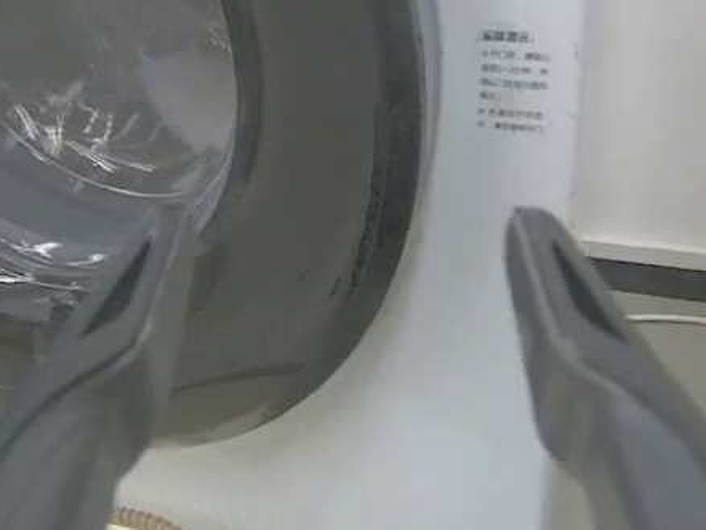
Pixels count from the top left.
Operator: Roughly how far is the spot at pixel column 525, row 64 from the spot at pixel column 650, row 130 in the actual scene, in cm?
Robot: ~59.2 cm
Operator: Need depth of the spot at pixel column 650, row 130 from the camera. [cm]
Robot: ~85.7 cm
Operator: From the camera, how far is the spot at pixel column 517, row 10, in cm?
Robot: ~31.5 cm
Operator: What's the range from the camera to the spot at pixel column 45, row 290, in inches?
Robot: ~19.0 in
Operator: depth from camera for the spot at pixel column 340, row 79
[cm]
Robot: ~31.1 cm
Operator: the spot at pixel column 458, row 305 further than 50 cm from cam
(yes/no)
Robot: No
